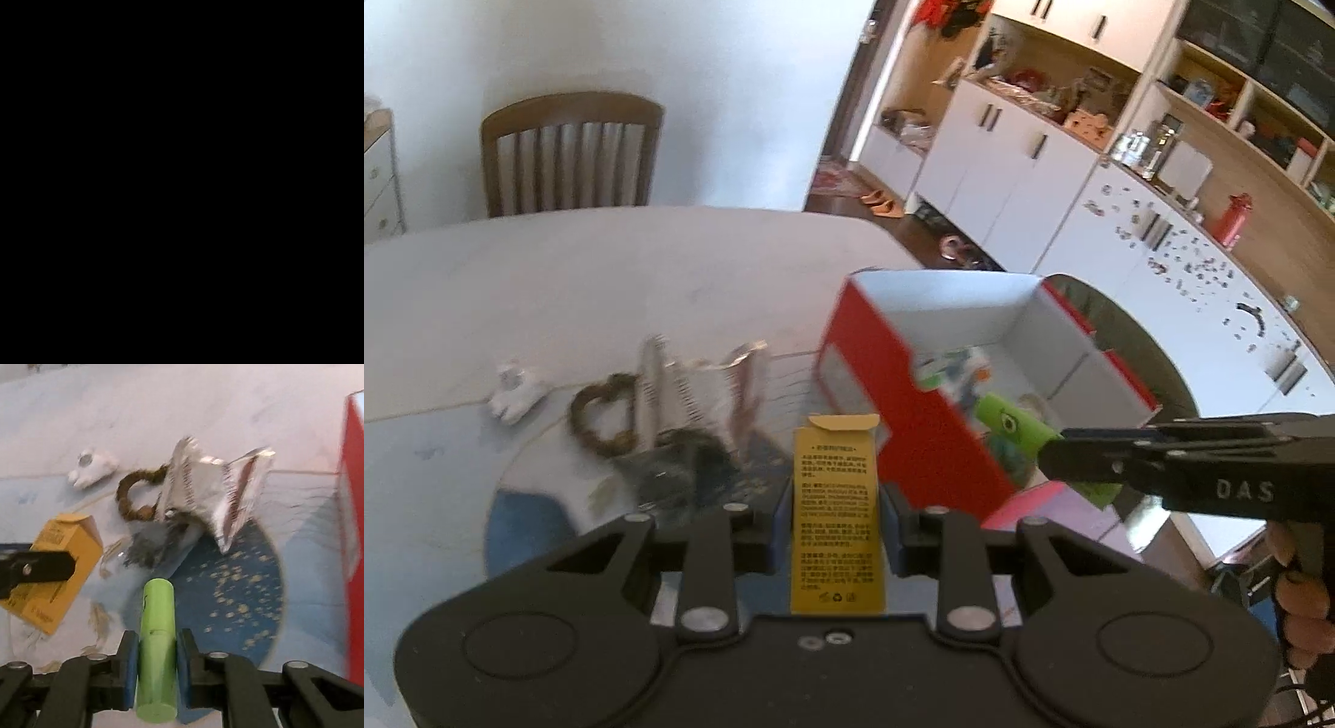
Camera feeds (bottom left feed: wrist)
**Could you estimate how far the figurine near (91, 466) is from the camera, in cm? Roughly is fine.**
About 39 centimeters.

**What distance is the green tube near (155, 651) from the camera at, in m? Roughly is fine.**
About 0.12 meters.

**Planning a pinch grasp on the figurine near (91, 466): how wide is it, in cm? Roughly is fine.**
About 6 centimeters.

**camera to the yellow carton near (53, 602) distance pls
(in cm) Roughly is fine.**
About 23 centimeters.

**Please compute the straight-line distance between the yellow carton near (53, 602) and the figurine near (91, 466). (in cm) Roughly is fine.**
About 20 centimeters.

